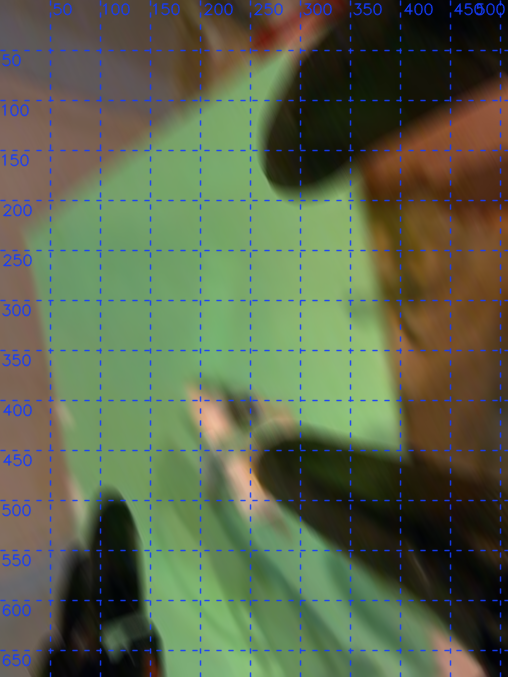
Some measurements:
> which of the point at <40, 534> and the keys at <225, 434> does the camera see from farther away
The point at <40, 534> sits farther back.
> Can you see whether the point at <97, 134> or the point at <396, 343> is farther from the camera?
I'd go with the point at <97, 134>.
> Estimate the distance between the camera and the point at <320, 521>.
Somewhere near 0.072 m.
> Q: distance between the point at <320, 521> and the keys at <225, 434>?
About 0.259 m.
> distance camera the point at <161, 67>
It's 0.915 m away.
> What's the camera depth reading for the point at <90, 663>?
0.205 m, roughly.
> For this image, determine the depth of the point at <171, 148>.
About 0.346 m from the camera.
